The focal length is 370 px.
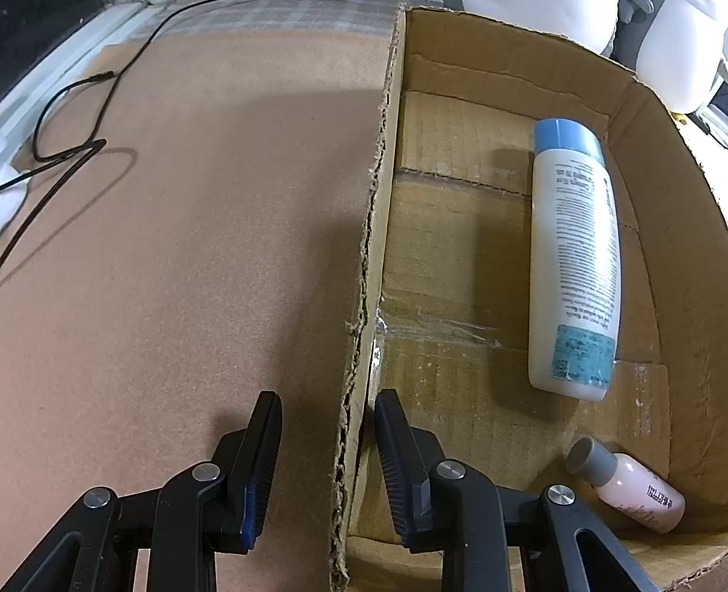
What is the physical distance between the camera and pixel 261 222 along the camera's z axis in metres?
0.16

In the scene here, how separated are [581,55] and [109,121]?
31.2 centimetres

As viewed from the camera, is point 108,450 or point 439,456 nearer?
point 439,456

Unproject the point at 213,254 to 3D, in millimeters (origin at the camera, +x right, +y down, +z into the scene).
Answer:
(-67, -19, 155)

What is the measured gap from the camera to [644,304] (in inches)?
6.20

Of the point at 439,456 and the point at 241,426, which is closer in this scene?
the point at 439,456

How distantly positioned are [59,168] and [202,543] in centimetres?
24.7

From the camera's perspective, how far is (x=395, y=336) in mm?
142

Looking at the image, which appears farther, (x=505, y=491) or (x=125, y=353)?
(x=125, y=353)

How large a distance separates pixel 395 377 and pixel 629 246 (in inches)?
6.27

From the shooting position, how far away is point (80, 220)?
158 mm

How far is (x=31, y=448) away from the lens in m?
0.11

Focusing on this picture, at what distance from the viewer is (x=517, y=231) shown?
16.7 cm

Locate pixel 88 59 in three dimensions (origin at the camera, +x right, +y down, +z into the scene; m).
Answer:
(-0.261, -0.238, 0.231)

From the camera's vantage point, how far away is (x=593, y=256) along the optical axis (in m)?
0.13

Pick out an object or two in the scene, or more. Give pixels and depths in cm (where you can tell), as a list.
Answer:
- blue cap (568,138): 15.3 cm
- cardboard box (697,220)
- small pink bottle (636,494)
- black cable (53,160)

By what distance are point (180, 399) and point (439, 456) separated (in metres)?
0.10

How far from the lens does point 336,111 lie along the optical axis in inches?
7.85
